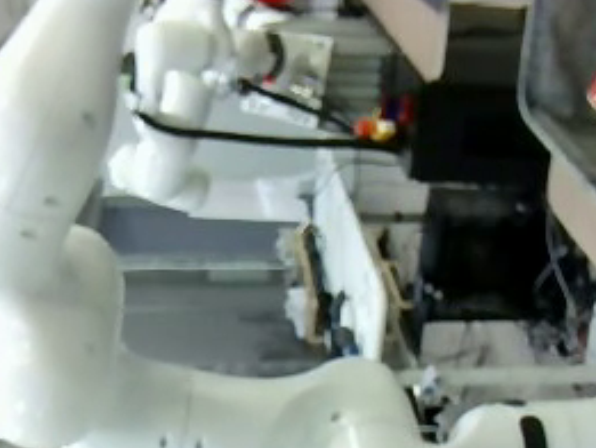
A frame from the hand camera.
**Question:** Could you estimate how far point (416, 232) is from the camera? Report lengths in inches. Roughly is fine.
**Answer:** 129

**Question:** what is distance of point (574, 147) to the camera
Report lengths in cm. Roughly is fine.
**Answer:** 64

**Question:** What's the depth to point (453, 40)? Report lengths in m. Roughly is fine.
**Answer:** 1.99

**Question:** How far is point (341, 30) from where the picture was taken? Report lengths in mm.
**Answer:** 2205

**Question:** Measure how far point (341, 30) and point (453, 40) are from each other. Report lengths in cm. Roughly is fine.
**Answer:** 34

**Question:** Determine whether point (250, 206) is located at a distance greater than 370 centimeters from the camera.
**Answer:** nope

